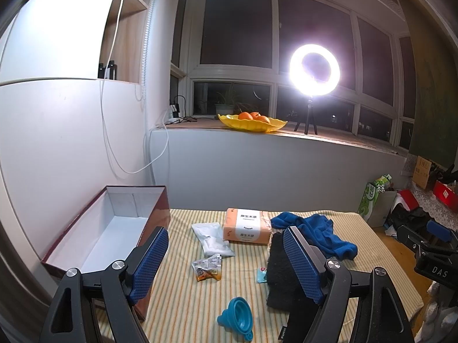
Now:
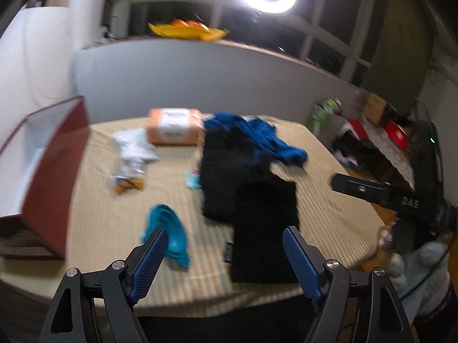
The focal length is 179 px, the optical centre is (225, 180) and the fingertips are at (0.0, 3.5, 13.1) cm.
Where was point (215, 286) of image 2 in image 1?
out of view
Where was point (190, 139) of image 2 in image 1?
[261, 240]
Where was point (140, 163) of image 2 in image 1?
[218, 259]
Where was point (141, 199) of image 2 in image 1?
[218, 287]
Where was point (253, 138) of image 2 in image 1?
[312, 237]
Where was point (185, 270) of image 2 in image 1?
out of view
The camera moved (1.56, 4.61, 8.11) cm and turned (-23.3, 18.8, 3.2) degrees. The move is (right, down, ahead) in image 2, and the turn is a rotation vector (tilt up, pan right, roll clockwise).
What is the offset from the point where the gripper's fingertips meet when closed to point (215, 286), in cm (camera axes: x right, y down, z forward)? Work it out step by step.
In image 1: out of view, so can't triangulate
Estimated depth ≈ 17.6 cm
Right of the camera ≈ -1.1 cm
Down from the camera ≈ 12.0 cm
Offset = (right, down, depth) - fingertips = (-1.1, 12.0, 17.6) - (0.0, 3.5, 13.1) = (-1.1, 8.5, 4.5) cm
Would the fingertips close on that exact spot? no
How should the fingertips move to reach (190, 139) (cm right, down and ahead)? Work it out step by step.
In image 1: (261, 240)
Lens distortion: too large to triangulate
Estimated depth ≈ 32.8 cm
Right of the camera ≈ -6.6 cm
Down from the camera ≈ -7.8 cm
Offset = (right, down, depth) - fingertips = (-6.6, -7.8, 32.8) - (0.0, 3.5, 13.1) = (-6.6, -11.3, 19.7) cm
Would the fingertips close on that exact spot? no
